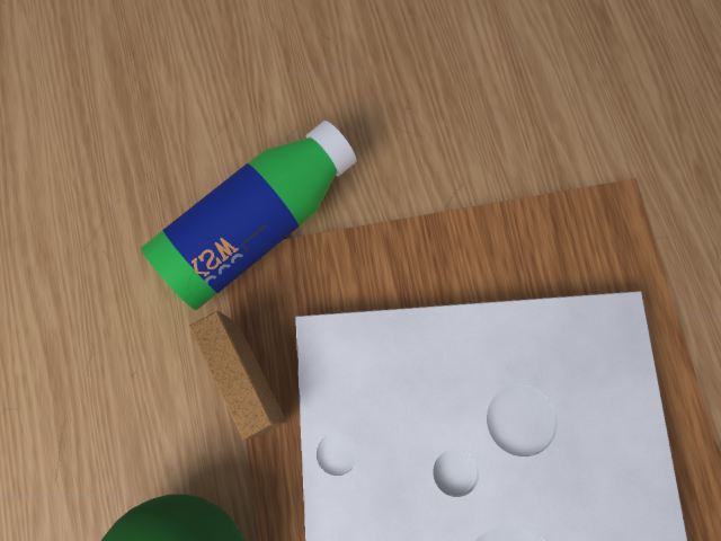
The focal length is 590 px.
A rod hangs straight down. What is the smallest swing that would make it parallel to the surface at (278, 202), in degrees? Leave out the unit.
56
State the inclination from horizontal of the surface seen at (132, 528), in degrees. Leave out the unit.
51
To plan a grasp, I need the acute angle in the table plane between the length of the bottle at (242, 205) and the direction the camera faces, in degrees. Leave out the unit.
54
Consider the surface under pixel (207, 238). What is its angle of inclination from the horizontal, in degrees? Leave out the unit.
12
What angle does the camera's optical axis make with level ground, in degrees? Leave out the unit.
77
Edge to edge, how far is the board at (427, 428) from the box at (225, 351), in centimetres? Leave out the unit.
1
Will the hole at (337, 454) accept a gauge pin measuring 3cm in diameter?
no
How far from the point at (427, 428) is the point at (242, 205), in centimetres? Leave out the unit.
15
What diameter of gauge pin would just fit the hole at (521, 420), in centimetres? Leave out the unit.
4
